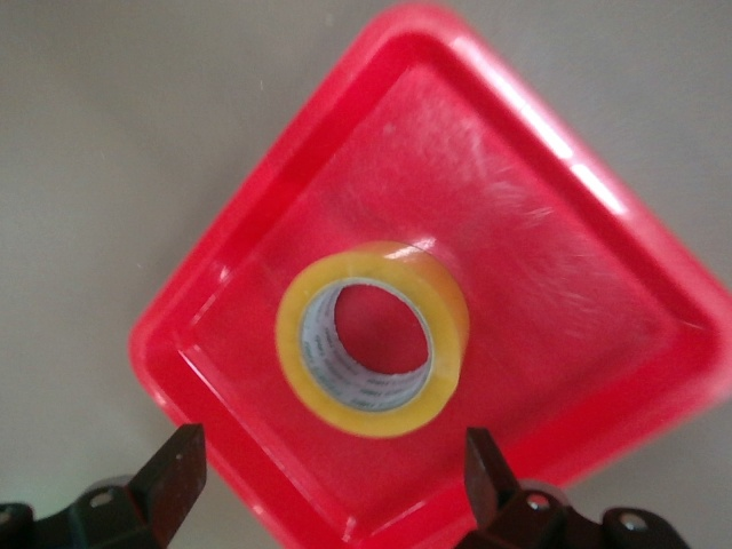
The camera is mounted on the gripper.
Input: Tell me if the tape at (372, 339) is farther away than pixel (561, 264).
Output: yes
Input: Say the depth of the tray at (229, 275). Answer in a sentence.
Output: The estimated depth of the tray at (229, 275) from the camera is 0.329 metres.
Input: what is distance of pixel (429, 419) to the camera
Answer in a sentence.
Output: Judging by eye, pixel (429, 419) is 0.245 metres from the camera.
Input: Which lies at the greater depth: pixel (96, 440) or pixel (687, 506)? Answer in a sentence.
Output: Comparing pixel (96, 440) with pixel (687, 506), the object at greater depth is pixel (96, 440).
